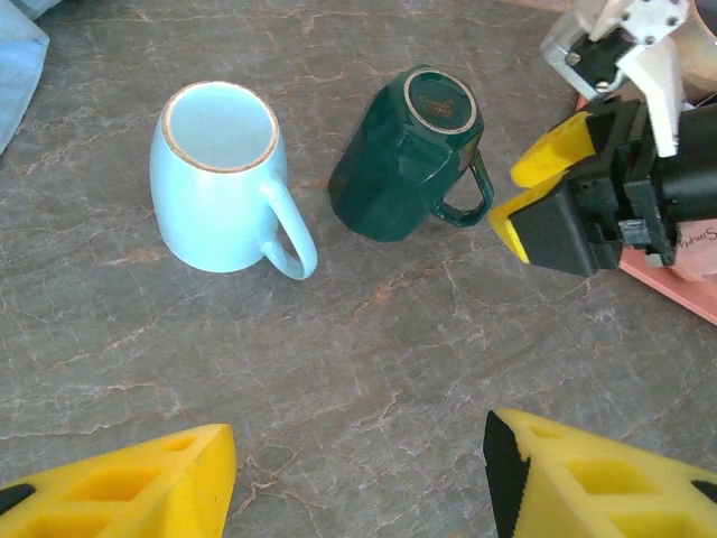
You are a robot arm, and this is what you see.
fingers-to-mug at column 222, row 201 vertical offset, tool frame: up: 0.006m
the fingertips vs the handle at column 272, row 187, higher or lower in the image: lower
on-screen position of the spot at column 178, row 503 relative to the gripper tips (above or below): below
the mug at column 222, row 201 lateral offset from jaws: left: 0.070m
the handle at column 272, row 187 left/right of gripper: left
